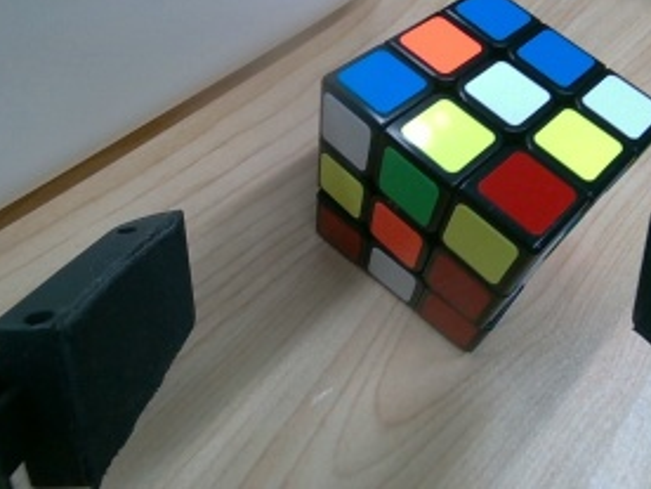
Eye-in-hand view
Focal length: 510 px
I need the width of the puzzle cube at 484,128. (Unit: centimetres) 5.5 centimetres
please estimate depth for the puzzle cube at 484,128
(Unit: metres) 0.102 metres
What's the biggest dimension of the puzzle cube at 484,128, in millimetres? 77 millimetres
